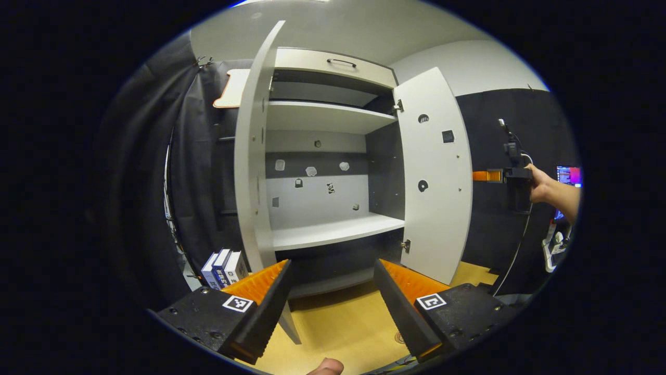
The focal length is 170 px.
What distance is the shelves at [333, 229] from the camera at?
547 millimetres
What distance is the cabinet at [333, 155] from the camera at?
740 millimetres
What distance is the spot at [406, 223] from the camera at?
555 millimetres
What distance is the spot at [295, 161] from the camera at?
678 millimetres
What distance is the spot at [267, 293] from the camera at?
84 millimetres
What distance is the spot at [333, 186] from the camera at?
740 millimetres
